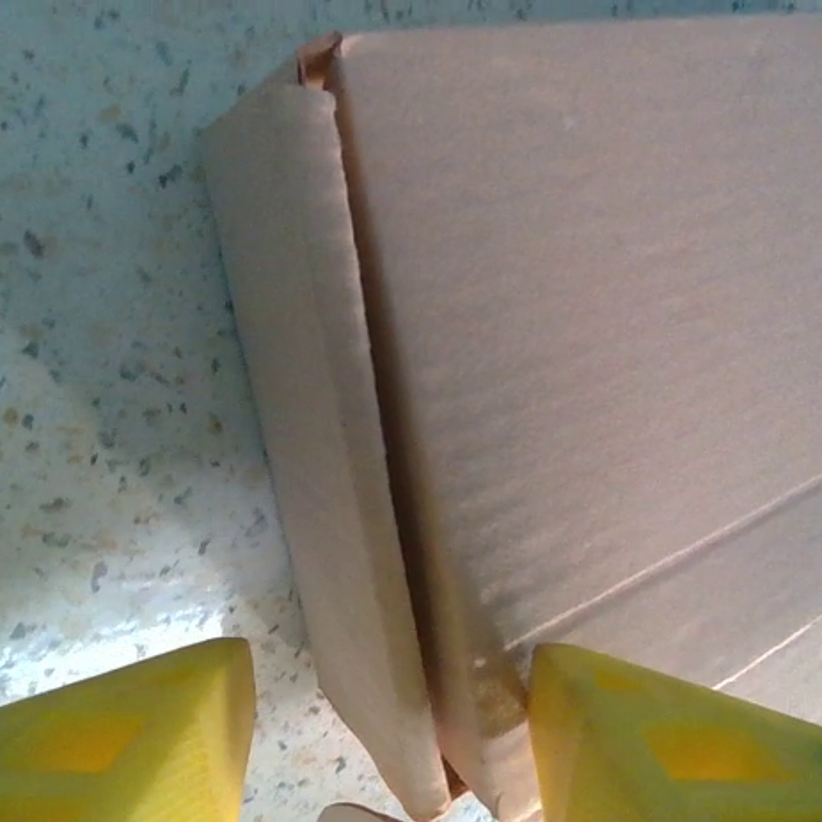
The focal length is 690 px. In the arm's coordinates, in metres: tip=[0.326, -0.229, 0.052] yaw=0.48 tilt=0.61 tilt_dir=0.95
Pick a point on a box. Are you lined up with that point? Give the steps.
Box: at (648, 320)
Spot straight below the gripper: (391, 679)
Gap right in the picture ≈ 0.041 m
Gap up in the picture ≈ 0.046 m
Picture right, in the arm's axes = (cos(yaw), sin(yaw)) = (cos(0.48), sin(0.48)) = (0.887, 0.462)
Picture up, in the arm's axes = (-sin(yaw), cos(yaw)) = (-0.462, 0.887)
Move = gap right · picture right + gap up · picture up = 0.041 · (0.887, 0.462) + 0.046 · (-0.462, 0.887) = (0.015, 0.060) m
Goal = tip + move = (0.326, -0.229) + (0.015, 0.060) = (0.341, -0.169) m
Distance to move = √(0.015² + 0.060²) = 0.062 m
Lined up (within 0.02 m)? 0.062 ≥ 0.02, so no
